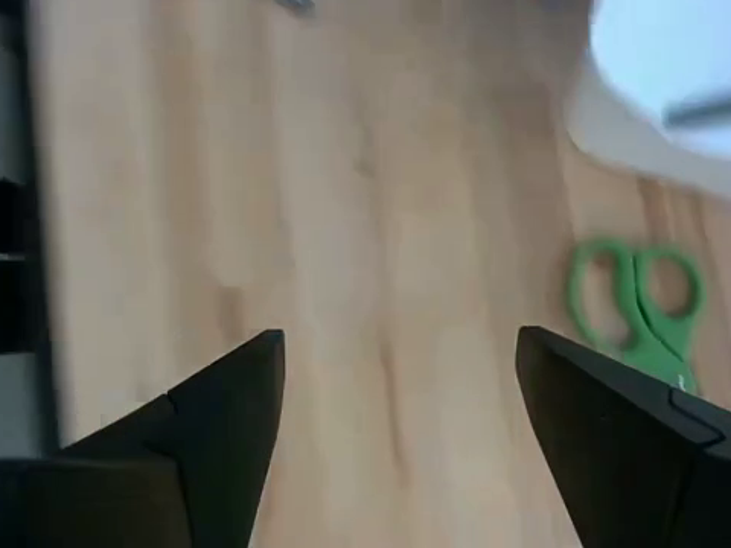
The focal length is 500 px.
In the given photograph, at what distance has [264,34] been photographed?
269 millimetres

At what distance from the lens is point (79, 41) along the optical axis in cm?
28.9

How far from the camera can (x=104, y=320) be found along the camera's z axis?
0.277 m

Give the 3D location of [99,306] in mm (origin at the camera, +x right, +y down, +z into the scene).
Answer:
(-149, 18, 278)

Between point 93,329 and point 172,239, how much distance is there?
2.71 inches

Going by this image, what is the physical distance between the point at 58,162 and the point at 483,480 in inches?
11.45

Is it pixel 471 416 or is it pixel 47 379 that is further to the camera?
pixel 47 379

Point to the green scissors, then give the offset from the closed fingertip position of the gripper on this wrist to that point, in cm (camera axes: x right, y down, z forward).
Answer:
[641,311], offset (11.5, -0.1, 11.5)

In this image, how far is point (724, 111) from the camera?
21.6cm

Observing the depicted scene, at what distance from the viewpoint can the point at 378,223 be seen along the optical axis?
252 mm

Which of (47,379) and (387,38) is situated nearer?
(387,38)

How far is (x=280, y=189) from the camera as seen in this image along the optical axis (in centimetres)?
26.2

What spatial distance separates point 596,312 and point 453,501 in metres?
0.112

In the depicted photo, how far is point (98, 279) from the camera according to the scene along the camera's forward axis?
279 millimetres

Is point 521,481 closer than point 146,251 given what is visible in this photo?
Yes

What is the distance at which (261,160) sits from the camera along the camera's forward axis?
0.265 metres

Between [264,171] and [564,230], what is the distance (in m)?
0.155

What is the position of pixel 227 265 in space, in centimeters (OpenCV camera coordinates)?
(-7.4, -0.5, 26.6)
